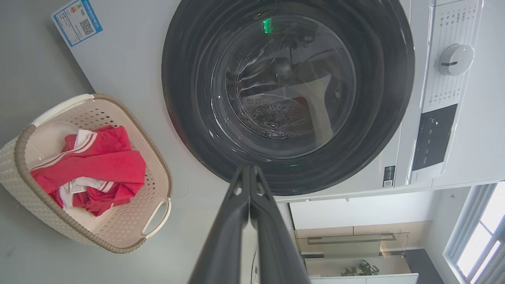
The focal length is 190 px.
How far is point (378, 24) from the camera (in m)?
0.278
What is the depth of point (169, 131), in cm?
46.6
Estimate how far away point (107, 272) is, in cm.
43.8
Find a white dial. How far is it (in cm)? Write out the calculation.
Pixel: (455, 59)
Edges: (454, 75), (457, 43)
Span in the image = √((457 - 454)² + (75 - 43)²) = 32 px
True span ≈ 4.6 cm
Distance = focal length × true span / span in the image = 190 × 4.6 / 32 = 27.3 cm
